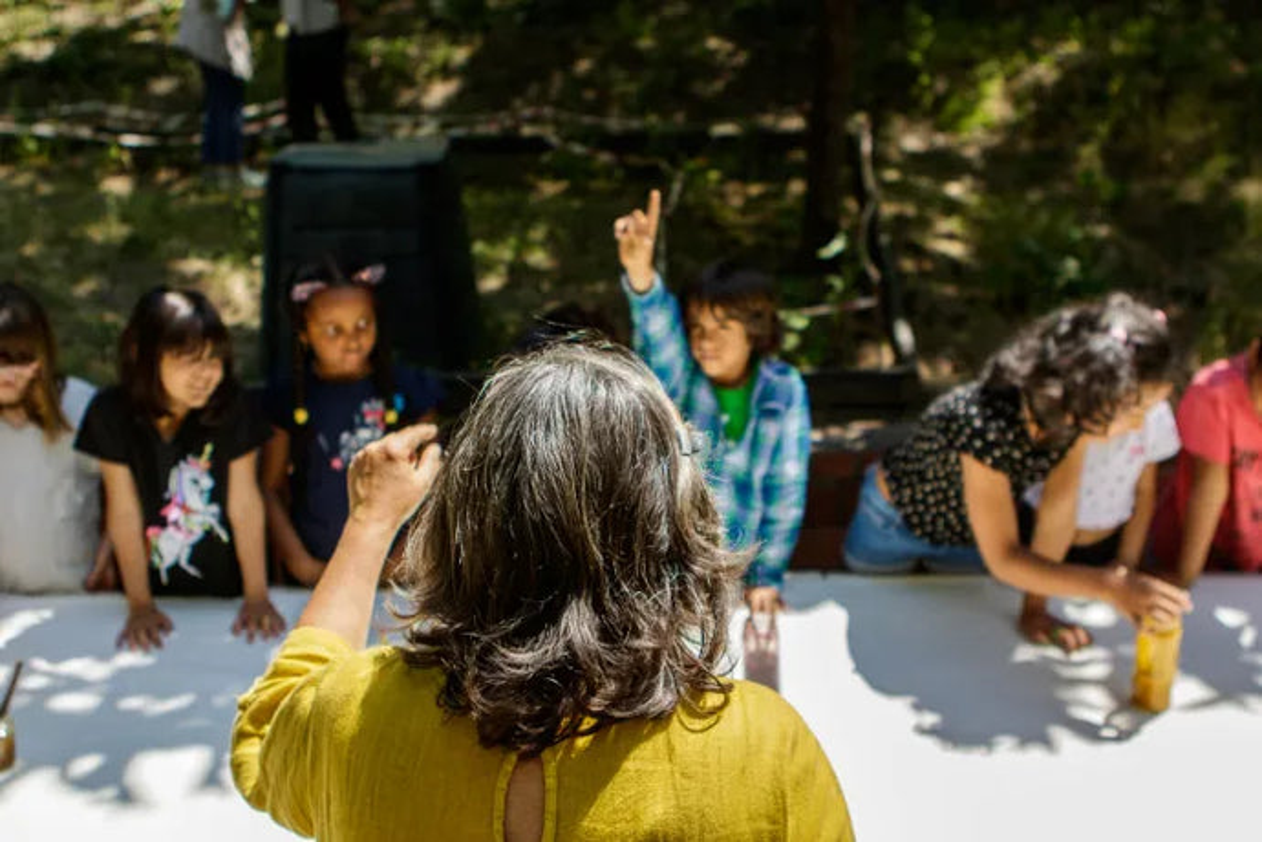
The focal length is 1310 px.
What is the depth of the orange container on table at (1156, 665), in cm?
250.2
